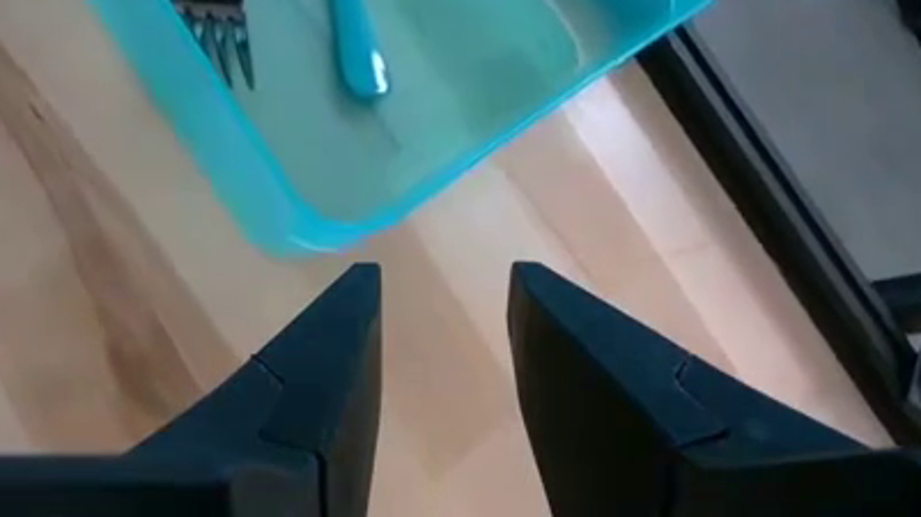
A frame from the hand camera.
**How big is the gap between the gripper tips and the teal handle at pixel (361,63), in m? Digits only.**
0.169

